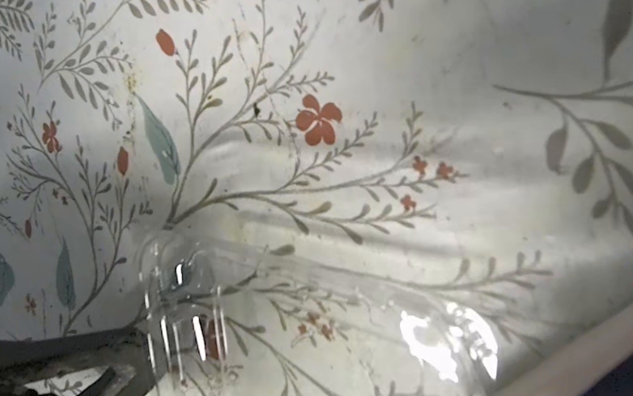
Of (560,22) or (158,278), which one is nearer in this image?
(560,22)

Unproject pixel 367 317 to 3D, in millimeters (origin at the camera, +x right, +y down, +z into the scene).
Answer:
(15, 30, 159)

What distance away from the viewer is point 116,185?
8.49 inches

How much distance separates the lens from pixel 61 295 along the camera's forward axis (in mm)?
259

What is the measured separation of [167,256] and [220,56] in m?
0.076

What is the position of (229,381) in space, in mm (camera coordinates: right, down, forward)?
(-30, 58, 203)

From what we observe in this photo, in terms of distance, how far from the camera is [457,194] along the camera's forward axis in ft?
0.436

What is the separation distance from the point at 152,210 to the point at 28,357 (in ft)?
0.185

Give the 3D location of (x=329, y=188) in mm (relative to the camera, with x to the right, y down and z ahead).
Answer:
(4, -3, 156)

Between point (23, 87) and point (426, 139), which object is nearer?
point (426, 139)

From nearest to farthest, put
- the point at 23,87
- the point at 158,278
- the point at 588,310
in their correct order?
the point at 588,310
the point at 158,278
the point at 23,87

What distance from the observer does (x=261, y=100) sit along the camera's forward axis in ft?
0.533

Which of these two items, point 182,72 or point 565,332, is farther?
point 182,72

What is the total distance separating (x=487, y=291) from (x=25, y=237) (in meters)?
0.221

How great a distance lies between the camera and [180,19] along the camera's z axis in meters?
0.173

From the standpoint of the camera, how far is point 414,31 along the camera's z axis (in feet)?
0.421

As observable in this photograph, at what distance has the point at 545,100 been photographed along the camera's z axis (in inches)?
4.51

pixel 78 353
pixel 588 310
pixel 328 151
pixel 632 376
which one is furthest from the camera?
pixel 78 353

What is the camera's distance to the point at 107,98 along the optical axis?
206 mm

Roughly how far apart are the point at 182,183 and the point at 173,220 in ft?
0.050

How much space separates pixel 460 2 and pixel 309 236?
77 millimetres

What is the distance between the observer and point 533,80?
0.377 feet

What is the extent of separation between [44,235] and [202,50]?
5.27 inches
